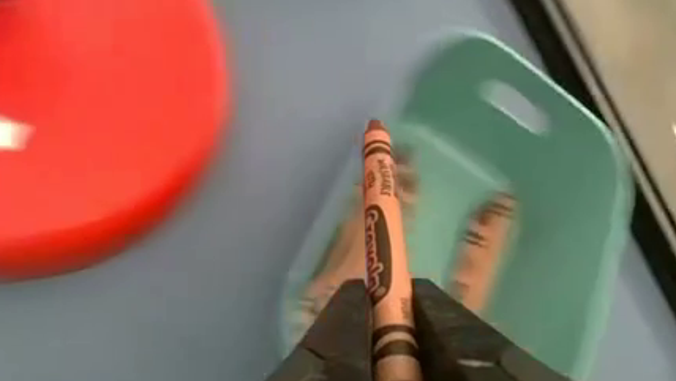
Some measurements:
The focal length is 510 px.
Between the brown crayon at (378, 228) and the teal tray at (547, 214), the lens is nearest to the brown crayon.
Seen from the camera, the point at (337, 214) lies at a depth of 8.5 in.
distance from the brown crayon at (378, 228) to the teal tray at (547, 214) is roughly 6.2 in
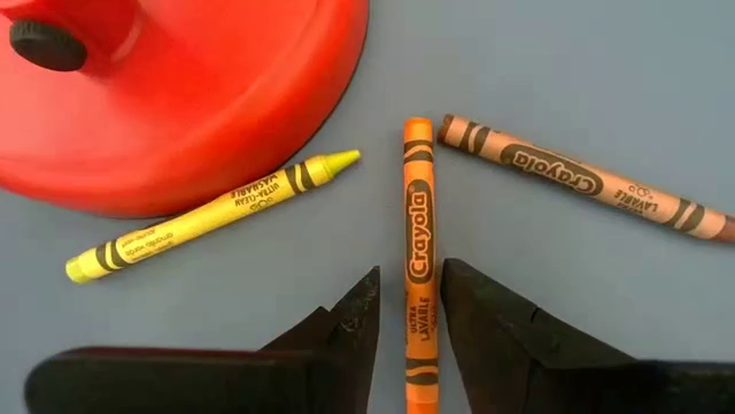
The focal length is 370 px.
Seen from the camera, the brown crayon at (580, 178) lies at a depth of 3.8 in.
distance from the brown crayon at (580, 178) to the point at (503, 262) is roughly 1.2 in
